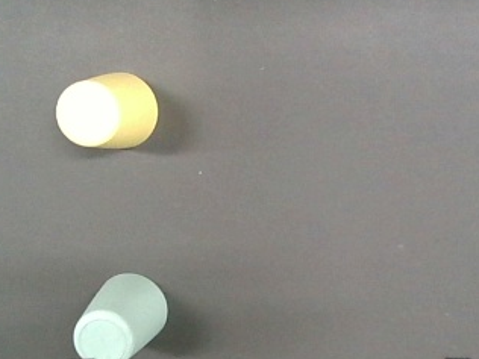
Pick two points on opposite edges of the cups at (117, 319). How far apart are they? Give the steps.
True size ≈ 6.6 cm
Endpoints: (92, 302), (150, 341)
Size in the image = sqrt((150 - 92)^2 + (341 - 302)^2) = 70 px
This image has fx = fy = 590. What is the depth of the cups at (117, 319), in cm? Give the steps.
Depth = focal length * true size / size in the image = 590 * 6.6 / 70 = 55.6 cm
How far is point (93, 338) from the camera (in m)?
0.530
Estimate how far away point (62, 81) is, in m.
0.585
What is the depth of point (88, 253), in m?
0.609
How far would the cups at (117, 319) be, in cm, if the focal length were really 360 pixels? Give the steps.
Depth = focal length * true size / size in the image = 360 * 6.6 / 70 = 33.9 cm
